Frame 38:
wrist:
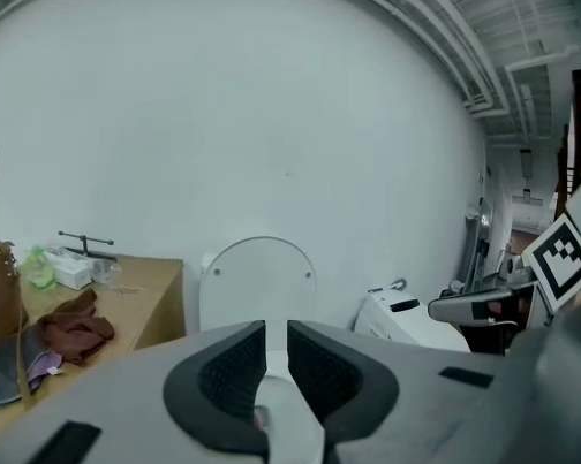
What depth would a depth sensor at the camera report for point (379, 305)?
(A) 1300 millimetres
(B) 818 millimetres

(B) 818 millimetres

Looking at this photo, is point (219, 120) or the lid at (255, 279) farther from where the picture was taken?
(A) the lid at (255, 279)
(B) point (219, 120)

(B) point (219, 120)

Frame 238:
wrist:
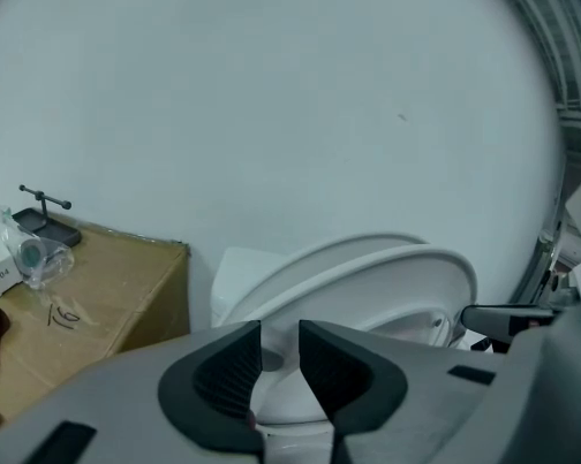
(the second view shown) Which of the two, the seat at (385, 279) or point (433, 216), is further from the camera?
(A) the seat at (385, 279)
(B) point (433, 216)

(B) point (433, 216)

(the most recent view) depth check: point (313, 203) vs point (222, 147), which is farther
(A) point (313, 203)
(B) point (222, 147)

(A) point (313, 203)

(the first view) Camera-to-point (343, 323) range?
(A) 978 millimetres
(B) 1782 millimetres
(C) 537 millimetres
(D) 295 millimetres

(A) 978 millimetres

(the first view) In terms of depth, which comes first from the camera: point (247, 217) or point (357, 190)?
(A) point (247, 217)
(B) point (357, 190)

(A) point (247, 217)

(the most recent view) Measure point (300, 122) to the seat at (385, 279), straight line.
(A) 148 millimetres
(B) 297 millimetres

(B) 297 millimetres

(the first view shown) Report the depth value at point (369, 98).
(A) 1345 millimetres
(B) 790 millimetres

(B) 790 millimetres

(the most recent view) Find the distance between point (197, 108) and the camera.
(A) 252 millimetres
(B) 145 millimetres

(A) 252 millimetres

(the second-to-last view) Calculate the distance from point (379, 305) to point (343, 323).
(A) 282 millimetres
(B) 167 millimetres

(A) 282 millimetres

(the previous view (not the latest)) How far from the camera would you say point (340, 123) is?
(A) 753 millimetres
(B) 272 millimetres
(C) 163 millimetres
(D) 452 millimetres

(A) 753 millimetres

